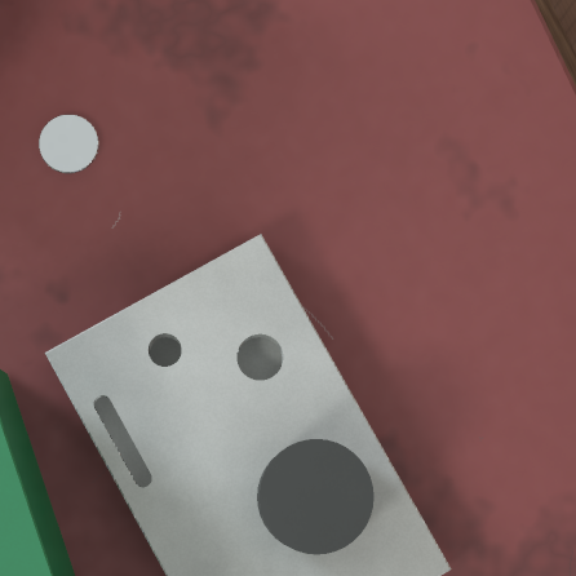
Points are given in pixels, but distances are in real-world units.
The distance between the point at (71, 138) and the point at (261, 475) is 12.8 cm.
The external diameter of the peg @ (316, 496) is 3.4 cm.
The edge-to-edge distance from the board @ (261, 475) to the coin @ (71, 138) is 4.9 cm.
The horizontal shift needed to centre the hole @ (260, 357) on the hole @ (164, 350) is 3.0 cm.
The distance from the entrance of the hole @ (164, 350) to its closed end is 1.3 cm.
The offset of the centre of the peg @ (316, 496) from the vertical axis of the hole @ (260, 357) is 4.7 cm.
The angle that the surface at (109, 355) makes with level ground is 0 deg.
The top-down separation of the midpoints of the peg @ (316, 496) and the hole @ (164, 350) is 6.5 cm.
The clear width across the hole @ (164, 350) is 1.1 cm.
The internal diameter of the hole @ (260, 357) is 1.5 cm.
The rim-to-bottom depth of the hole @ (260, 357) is 1.0 cm.
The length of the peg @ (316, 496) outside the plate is 2.9 cm.
